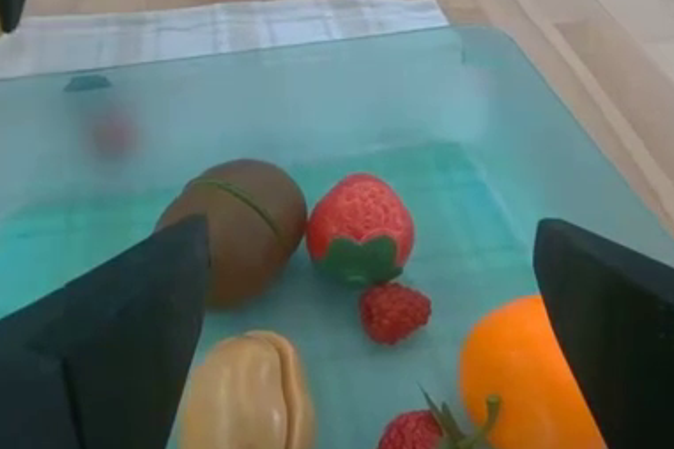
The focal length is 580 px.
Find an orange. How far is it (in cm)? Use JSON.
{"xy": [529, 372], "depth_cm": 17.5}
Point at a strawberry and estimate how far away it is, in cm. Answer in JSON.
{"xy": [359, 235], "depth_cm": 21.5}
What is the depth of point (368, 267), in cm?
21.7
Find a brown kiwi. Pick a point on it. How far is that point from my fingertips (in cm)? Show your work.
Where the fingertips would meet: pixel (372, 255), depth ≈ 10.9 cm
Brown kiwi: pixel (234, 227), depth ≈ 21.4 cm
Ahead = object depth - fingertip depth = 21.4 - 10.9 = 10.5 cm
Right of the fingertips ≈ -4.1 cm
Down from the fingertips ≈ 0.8 cm
Total distance = √(ahead² + right² + down²) = √(10.5² + (-4.1)² + 0.8²) = 11.3 cm
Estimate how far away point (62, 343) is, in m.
0.061
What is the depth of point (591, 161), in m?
0.221
